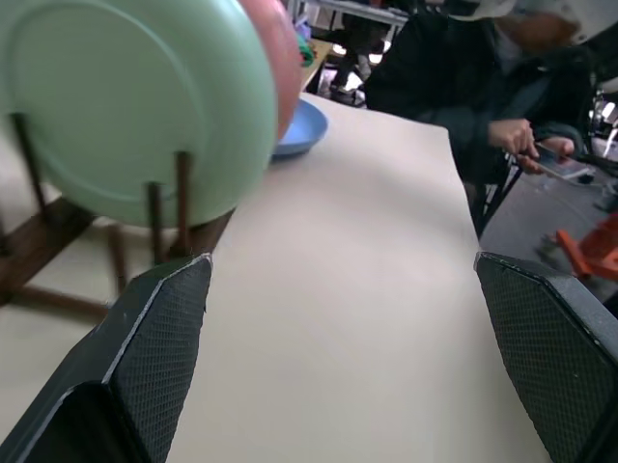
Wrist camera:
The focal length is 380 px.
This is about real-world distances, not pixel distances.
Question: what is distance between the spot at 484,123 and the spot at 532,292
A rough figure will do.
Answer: 932 millimeters

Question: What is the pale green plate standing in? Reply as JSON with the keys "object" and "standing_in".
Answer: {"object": "pale green plate", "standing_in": "brown dish rack"}

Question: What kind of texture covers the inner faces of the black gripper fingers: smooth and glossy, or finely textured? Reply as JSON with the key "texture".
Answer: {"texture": "finely textured"}

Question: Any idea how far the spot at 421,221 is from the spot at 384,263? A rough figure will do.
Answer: 94 millimeters

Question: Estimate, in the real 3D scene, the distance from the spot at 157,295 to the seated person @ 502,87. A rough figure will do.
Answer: 986 millimeters

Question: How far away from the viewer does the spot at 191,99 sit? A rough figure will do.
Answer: 211 millimeters

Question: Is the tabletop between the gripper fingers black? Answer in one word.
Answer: No

